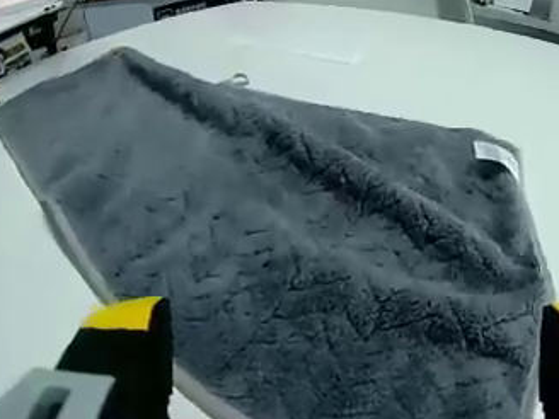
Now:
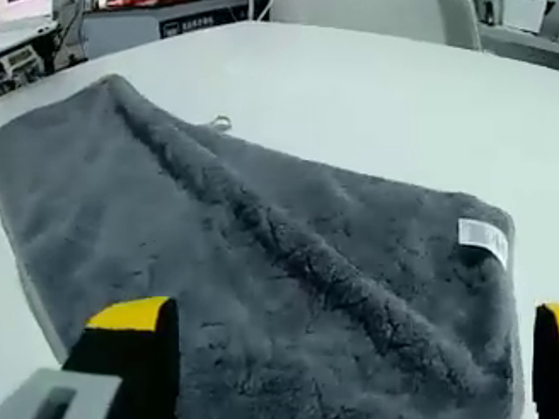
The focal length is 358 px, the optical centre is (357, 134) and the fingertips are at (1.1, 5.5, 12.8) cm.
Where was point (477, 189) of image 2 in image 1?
[483, 128]
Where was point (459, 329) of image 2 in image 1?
[485, 229]
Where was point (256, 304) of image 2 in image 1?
[295, 213]
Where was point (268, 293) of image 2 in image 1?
[305, 206]
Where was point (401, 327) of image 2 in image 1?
[436, 221]
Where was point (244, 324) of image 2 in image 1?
[286, 229]
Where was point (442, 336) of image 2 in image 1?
[472, 230]
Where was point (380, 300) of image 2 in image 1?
[414, 201]
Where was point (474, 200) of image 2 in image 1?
[482, 132]
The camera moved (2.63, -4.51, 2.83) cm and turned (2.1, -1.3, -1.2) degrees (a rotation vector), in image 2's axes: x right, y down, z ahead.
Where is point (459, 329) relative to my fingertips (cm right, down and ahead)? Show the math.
Same point in image 1: (485, 229)
Lens distortion: too large to triangulate
Estimated depth ≈ 18.5 cm
Right of the camera ≈ 6.1 cm
Down from the camera ≈ 11.7 cm
From the fingertips = (right, down, depth) − fingertips = (6.1, 11.7, 18.5) − (1.1, 5.5, 12.8) = (5.0, 6.2, 5.7) cm
Would closing now pinch that exact spot? no
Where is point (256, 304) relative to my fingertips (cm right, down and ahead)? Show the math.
Same point in image 1: (295, 213)
Lens distortion: too large to triangulate
Estimated depth ≈ 19.4 cm
Right of the camera ≈ -6.2 cm
Down from the camera ≈ 10.3 cm
From the fingertips = (right, down, depth) − fingertips = (-6.2, 10.3, 19.4) − (1.1, 5.5, 12.8) = (-7.3, 4.8, 6.6) cm
Would closing now pinch that exact spot? no
